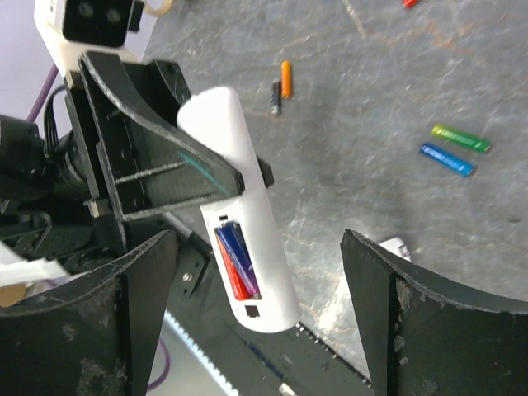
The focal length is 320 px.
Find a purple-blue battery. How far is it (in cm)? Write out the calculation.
Pixel: (430, 150)
Endpoints: (422, 147), (473, 173)
Size in pixels = sqrt((473 - 422)^2 + (173 - 147)^2) = 57 px
Physical size ≈ 4.4 cm
Depth = focal length * physical size / size in pixels = 320 * 4.4 / 57 = 24.7 cm
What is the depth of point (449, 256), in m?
0.26
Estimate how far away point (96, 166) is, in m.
0.20
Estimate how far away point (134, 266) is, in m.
0.10
